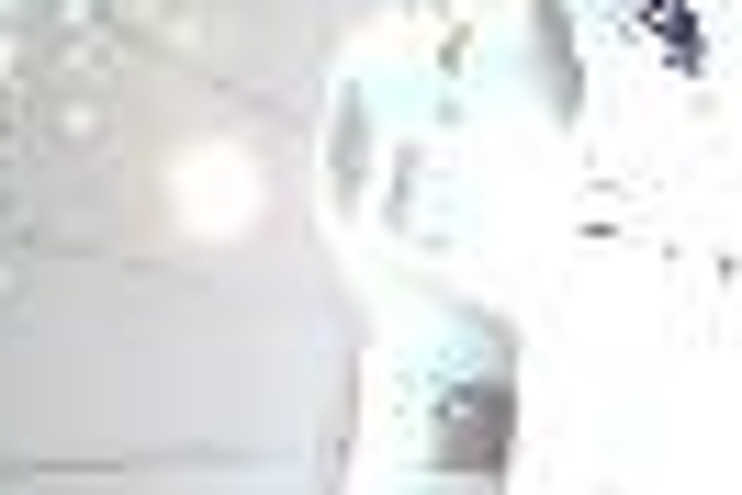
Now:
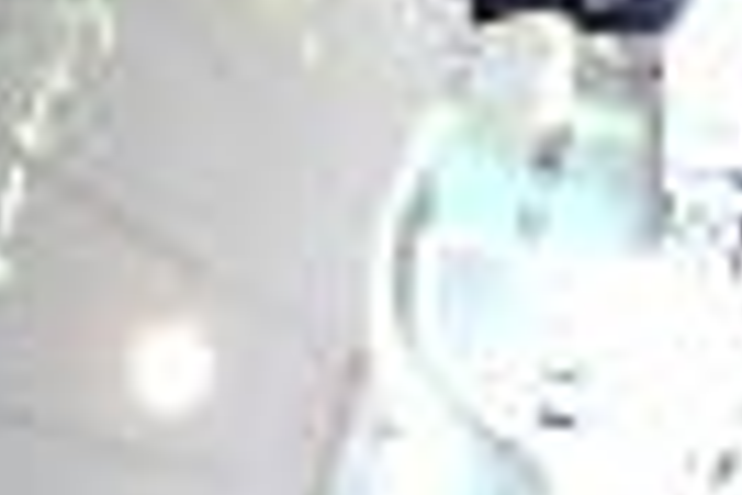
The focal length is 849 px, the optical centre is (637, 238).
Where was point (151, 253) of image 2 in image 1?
[190, 84]
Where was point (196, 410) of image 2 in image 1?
[250, 229]
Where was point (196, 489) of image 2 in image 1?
[257, 306]
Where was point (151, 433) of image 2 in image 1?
[205, 255]
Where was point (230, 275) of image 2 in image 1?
[274, 97]
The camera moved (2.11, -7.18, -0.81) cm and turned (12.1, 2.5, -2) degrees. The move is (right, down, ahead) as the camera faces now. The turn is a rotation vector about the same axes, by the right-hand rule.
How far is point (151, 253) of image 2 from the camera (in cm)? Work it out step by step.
Same point in image 1: (190, 84)
Lens distortion: too large to triangulate
Estimated depth ≈ 213.6 cm
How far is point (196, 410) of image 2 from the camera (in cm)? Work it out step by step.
Same point in image 1: (250, 229)
Lens distortion: too large to triangulate
Estimated depth ≈ 238.8 cm
